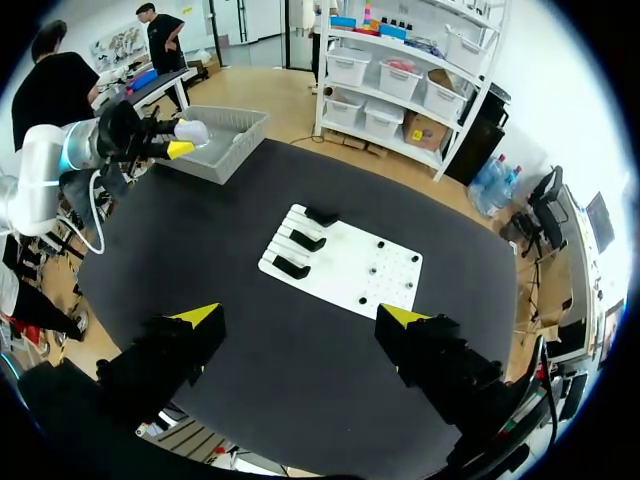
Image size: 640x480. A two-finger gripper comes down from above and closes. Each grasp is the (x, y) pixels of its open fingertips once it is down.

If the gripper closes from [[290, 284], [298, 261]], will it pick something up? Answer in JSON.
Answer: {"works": true}

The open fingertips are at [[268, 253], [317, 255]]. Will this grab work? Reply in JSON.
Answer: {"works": false, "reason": "slips"}

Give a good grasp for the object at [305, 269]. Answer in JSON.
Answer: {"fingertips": [[286, 281], [296, 262]]}

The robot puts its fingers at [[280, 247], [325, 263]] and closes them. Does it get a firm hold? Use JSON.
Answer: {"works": false, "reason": "slips"}

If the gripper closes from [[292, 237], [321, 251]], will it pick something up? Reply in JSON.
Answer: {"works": false, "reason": "too_narrow"}

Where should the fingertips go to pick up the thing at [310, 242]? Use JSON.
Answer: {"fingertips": [[301, 253], [311, 235]]}

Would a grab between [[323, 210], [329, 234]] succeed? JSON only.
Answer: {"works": true}

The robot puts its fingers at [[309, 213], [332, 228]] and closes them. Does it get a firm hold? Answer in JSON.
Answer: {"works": false, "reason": "too_narrow"}

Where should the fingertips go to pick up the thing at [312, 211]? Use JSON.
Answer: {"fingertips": [[313, 231], [327, 211]]}

